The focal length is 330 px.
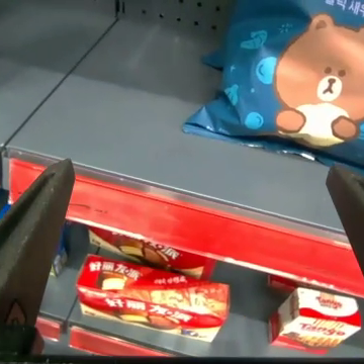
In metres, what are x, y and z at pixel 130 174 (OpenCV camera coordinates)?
(-0.040, -0.006, 0.261)

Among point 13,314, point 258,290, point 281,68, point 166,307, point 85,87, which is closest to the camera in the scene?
point 13,314

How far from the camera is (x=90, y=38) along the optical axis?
0.388 meters

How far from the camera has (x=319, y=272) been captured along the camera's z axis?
0.260 meters

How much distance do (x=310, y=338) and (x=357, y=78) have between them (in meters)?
0.451

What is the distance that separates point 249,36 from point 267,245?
0.535 ft

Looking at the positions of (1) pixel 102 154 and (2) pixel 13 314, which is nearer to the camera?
(2) pixel 13 314

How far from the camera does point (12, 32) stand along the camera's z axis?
378 millimetres

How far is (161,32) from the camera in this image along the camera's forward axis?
42.0 cm

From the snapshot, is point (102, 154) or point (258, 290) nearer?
point (102, 154)

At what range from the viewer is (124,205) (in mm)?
263

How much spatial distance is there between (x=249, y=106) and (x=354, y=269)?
0.490 ft

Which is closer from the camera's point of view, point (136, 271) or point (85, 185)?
point (85, 185)

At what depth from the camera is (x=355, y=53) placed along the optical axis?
229 mm

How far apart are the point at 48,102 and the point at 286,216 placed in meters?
0.231

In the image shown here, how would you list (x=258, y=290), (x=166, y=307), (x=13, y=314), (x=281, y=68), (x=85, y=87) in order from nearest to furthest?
(x=13, y=314) → (x=281, y=68) → (x=85, y=87) → (x=166, y=307) → (x=258, y=290)

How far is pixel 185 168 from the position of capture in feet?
0.891

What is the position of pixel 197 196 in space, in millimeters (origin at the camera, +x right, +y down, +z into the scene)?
(12, 11, 255)

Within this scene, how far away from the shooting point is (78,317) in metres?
0.581

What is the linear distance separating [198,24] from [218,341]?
0.502 m

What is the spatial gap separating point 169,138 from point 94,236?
399mm

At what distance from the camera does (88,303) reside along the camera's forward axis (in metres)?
0.541

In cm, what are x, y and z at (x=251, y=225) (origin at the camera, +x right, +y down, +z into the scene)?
(5.2, 3.3, 25.4)
